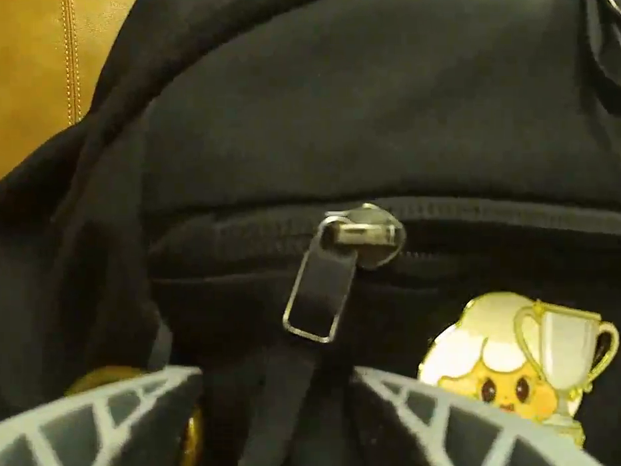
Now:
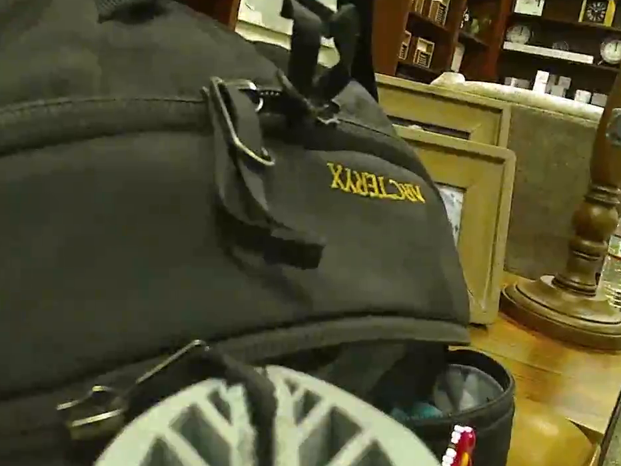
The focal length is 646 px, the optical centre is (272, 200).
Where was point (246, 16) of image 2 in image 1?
out of view
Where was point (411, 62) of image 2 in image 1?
hidden
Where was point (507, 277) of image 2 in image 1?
out of view
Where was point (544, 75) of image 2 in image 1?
out of view
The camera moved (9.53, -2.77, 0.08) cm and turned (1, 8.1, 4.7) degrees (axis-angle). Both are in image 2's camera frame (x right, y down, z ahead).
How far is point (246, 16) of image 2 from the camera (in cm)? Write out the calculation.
In image 1: out of view, so can't triangulate
Depth by eye: about 262.8 cm
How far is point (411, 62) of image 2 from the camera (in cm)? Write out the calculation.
In image 1: hidden, so can't triangulate
Depth by eye: about 344.4 cm
